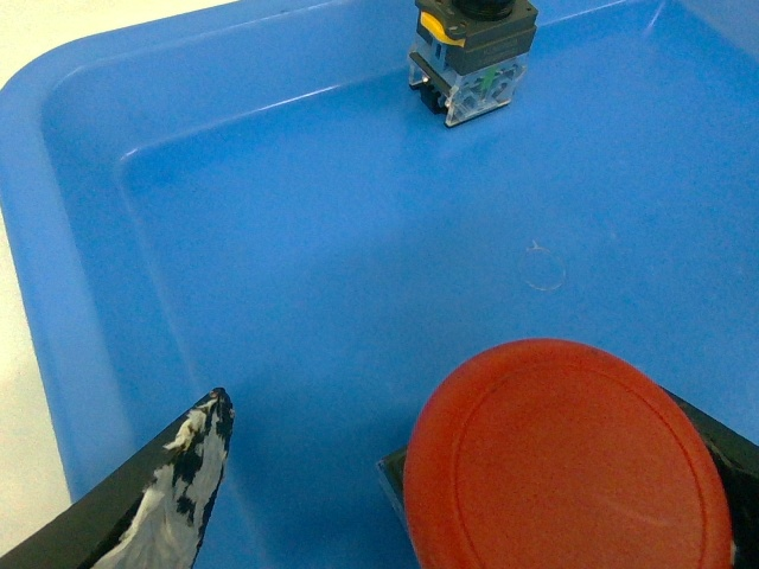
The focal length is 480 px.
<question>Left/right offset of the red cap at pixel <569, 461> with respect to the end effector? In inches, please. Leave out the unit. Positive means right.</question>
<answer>0.6</answer>
